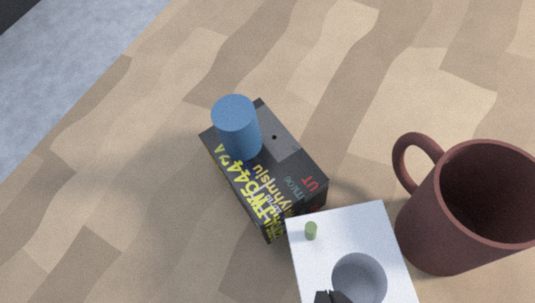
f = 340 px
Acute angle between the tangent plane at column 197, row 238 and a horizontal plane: 0 deg
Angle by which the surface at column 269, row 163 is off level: 0 deg
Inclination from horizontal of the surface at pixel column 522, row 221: 90 deg
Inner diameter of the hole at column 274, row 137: 0.4 cm
